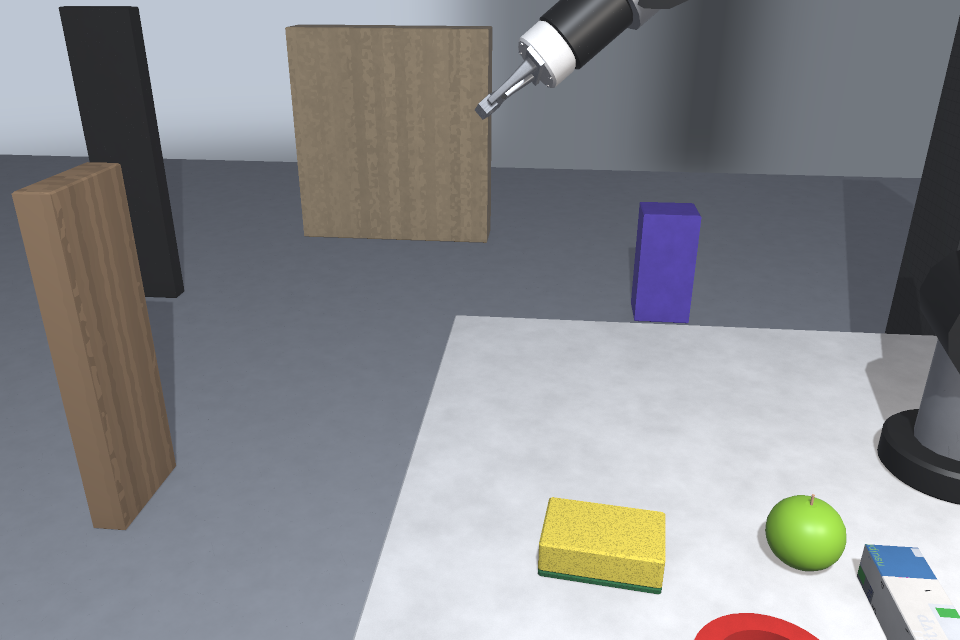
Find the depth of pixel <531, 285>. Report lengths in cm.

Close to 324.4 cm.

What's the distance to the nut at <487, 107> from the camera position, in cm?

Depth: 80.9 cm.

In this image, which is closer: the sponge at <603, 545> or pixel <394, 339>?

The nearer one is the sponge at <603, 545>.

